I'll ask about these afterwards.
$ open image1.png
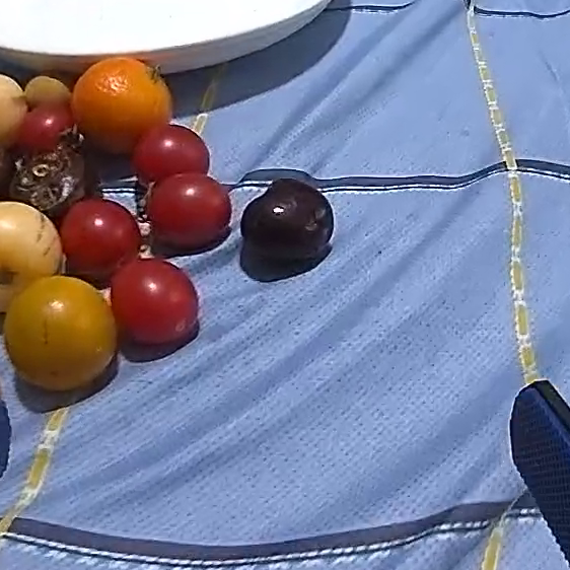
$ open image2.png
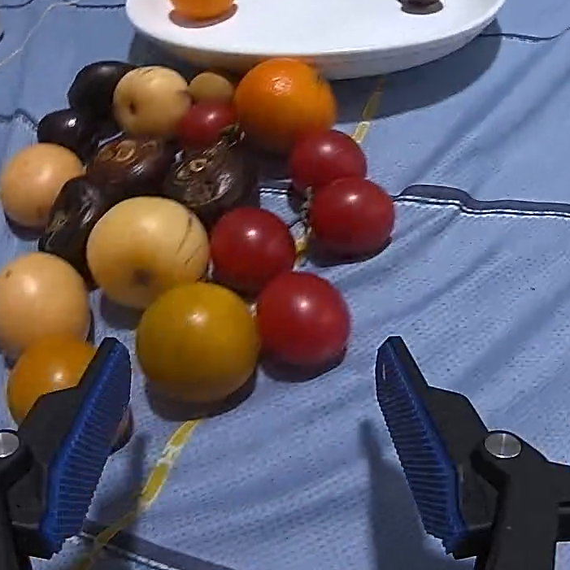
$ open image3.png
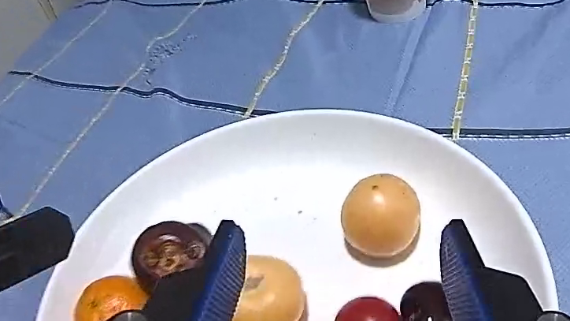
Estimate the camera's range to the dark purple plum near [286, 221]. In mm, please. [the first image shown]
224 millimetres
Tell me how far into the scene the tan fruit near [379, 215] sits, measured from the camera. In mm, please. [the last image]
223 millimetres
